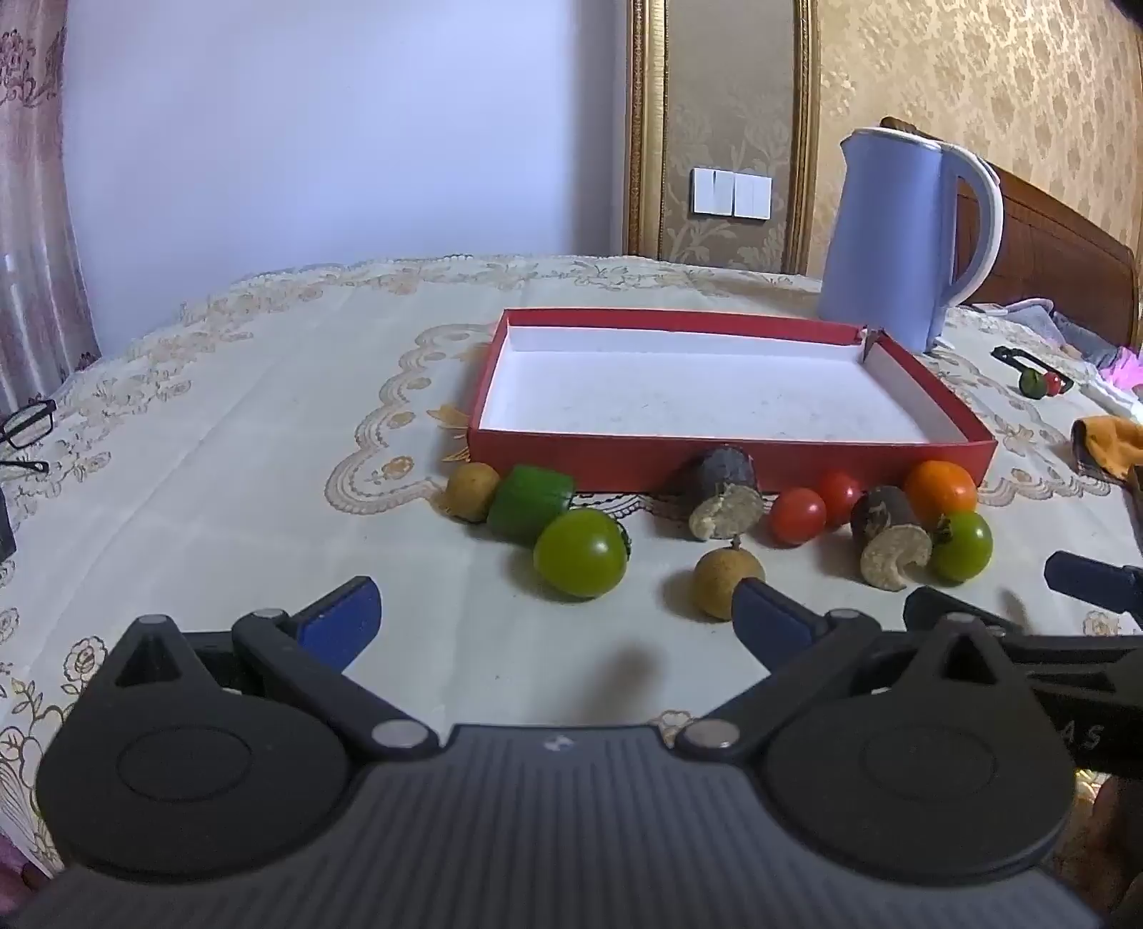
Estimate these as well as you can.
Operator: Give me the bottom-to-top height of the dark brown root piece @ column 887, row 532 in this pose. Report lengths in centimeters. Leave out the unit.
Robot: 3.2
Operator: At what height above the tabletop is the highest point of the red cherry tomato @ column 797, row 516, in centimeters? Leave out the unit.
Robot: 2.0
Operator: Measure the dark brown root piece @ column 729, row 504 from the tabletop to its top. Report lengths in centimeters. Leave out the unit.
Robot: 3.1
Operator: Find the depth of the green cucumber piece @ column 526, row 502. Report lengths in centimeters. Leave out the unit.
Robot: 21.8
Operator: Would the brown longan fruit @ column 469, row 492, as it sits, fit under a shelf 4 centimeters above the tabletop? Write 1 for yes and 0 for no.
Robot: 1
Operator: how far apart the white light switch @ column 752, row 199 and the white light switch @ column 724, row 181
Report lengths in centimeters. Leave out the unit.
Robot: 7.2
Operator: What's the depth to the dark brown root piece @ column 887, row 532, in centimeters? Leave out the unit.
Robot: 19.0
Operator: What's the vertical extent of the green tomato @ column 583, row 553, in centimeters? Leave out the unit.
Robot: 2.8
